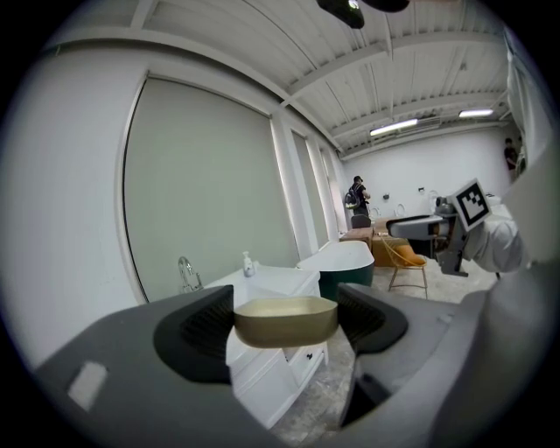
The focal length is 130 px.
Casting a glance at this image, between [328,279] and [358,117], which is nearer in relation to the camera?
[328,279]

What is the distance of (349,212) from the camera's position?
3305 mm

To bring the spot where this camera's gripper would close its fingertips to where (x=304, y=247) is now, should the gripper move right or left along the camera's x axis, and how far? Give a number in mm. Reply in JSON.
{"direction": "right", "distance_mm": 291}

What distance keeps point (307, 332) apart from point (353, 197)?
3370 mm

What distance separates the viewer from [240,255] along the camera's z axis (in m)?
1.006

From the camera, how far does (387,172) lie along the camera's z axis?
3270 mm

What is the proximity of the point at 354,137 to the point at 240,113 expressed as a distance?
3416mm

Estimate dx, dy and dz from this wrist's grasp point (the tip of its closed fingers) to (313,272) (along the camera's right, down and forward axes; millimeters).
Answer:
(164, 211, 543)

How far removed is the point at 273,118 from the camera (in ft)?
5.199

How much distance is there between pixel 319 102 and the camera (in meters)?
1.791

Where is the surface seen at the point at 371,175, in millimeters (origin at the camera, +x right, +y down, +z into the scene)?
(2870, -1479, 3575)

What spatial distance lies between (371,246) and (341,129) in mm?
2613

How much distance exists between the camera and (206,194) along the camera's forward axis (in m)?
0.877

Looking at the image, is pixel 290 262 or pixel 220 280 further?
pixel 290 262

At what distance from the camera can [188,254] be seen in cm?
72.0

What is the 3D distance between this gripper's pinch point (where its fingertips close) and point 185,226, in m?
0.877

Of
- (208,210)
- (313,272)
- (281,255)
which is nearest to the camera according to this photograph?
(313,272)

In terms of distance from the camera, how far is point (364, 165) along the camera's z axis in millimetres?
3650

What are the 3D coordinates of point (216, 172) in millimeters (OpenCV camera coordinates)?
(-511, -393, 955)

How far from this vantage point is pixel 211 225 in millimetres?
872

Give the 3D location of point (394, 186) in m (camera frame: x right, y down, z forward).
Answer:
(3.438, -1.070, 3.208)

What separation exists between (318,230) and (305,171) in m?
1.016

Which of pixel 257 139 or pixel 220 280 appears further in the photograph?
pixel 257 139

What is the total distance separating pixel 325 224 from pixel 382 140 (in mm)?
3338

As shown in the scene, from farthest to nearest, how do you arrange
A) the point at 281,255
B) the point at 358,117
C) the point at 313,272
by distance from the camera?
1. the point at 358,117
2. the point at 281,255
3. the point at 313,272

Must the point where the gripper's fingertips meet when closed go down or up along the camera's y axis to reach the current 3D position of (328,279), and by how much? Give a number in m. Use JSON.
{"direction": "down", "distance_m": 0.380}

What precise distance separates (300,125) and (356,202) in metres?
2.073
